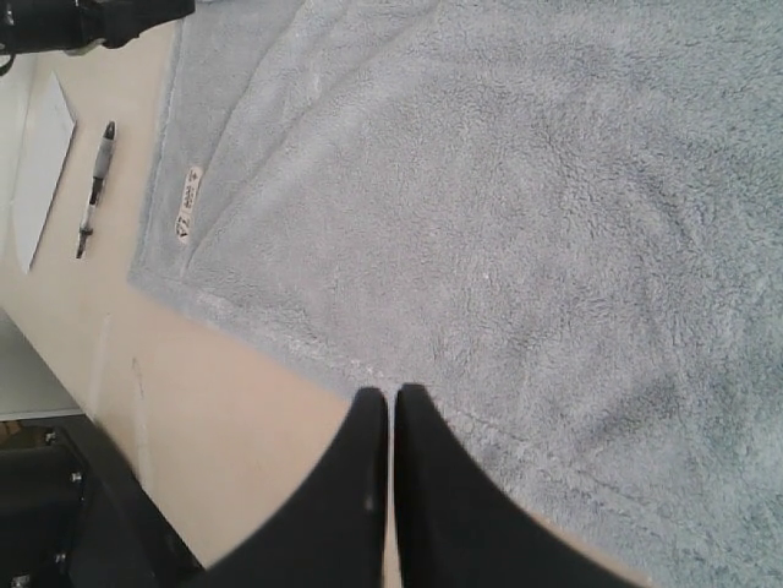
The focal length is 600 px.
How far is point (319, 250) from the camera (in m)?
0.328
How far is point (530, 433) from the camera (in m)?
0.228
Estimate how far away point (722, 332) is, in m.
0.194
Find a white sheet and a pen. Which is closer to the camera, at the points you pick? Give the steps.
White sheet: at (40, 153), depth ≈ 71.8 cm
Pen: at (96, 185), depth ≈ 57.2 cm
Depths: 57.2 < 71.8
Closer to the camera: pen
